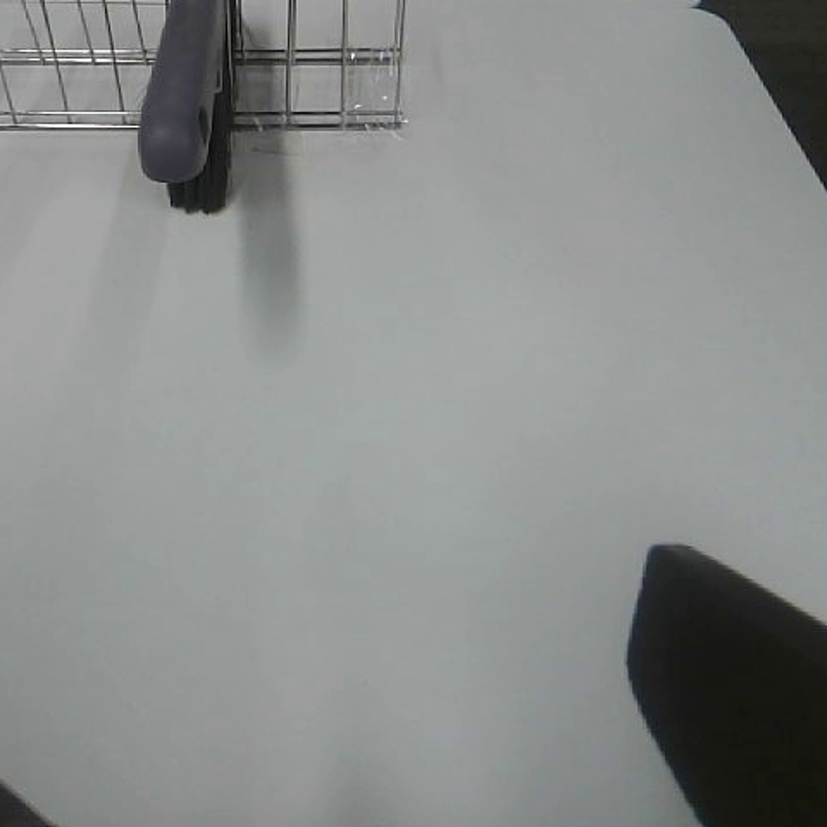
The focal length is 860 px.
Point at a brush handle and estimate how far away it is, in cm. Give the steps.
Position in the image: (178, 104)
Endpoints: (148, 83), (214, 95)
Size in the image = sqrt((214 - 148)^2 + (95 - 83)^2) = 67 px
Actual size ≈ 2.9 cm
Depth = focal length * actual size / size in the image = 860 * 2.9 / 67 = 37.2 cm
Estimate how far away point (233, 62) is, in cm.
57.2
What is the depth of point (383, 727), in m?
0.334
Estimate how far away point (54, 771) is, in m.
0.326
